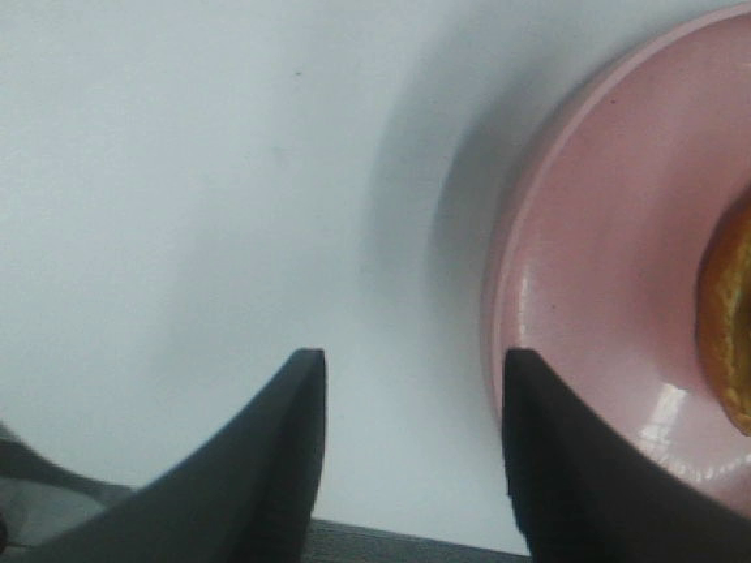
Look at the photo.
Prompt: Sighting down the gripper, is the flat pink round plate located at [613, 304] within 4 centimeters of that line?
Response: Nope.

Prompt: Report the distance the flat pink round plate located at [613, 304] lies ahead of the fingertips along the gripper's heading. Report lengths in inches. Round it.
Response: 4 inches along the approach axis.

